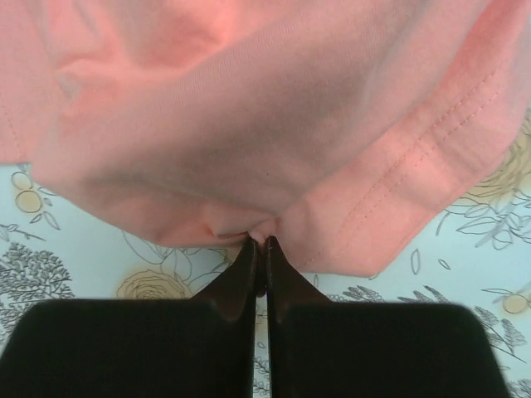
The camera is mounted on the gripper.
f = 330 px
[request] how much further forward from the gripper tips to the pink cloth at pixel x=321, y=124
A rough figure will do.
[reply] Looks like 2 centimetres.
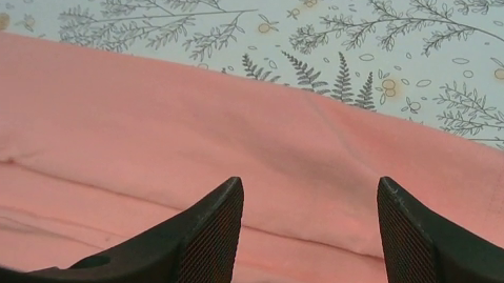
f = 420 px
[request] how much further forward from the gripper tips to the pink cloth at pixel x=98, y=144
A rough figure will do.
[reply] Looks like 10 centimetres.
